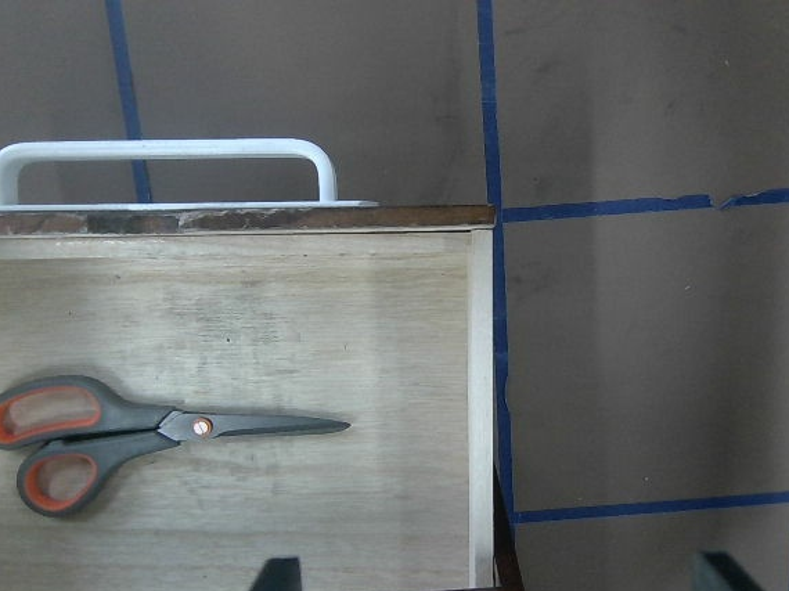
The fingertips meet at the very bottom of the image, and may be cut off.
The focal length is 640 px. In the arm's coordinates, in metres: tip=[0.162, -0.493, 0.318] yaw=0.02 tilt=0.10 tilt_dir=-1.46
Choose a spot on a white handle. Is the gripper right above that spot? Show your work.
White handle: at (15, 155)
Going straight down, the gripper lands at: (464, 376)
Error right in the picture ≈ -0.217 m
Error up in the picture ≈ 0.117 m
Picture right, in the arm's axes = (cos(yaw), sin(yaw)) = (cos(0.02), sin(0.02)) = (1.000, 0.020)
Picture up, in the arm's axes = (-sin(yaw), cos(yaw)) = (-0.020, 1.000)
Move = error right * picture right + error up * picture up = -0.217 * (1.000, 0.020) + 0.117 * (-0.020, 1.000) = (-0.219, 0.113) m
Target = tip + move = (0.162, -0.493) + (-0.219, 0.113) = (-0.057, -0.380) m
Length of the move = sqrt((-0.219)^2 + 0.113^2) = 0.246 m
Lined up (within 0.02 m)? 0.246 >= 0.02, so no
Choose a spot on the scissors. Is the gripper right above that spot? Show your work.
Scissors: at (92, 429)
Going straight down, the gripper lands at: (464, 376)
Error right in the picture ≈ -0.205 m
Error up in the picture ≈ -0.028 m
Picture right, in the arm's axes = (cos(yaw), sin(yaw)) = (cos(0.02), sin(0.02)) = (1.000, 0.020)
Picture up, in the arm's axes = (-sin(yaw), cos(yaw)) = (-0.020, 1.000)
Move = error right * picture right + error up * picture up = -0.205 * (1.000, 0.020) + (-0.028) * (-0.020, 1.000) = (-0.204, -0.032) m
Target = tip + move = (0.162, -0.493) + (-0.204, -0.032) = (-0.042, -0.525) m
Length of the move = sqrt((-0.204)^2 + (-0.032)^2) = 0.206 m
Lined up (within 0.02 m)? 0.206 >= 0.02, so no
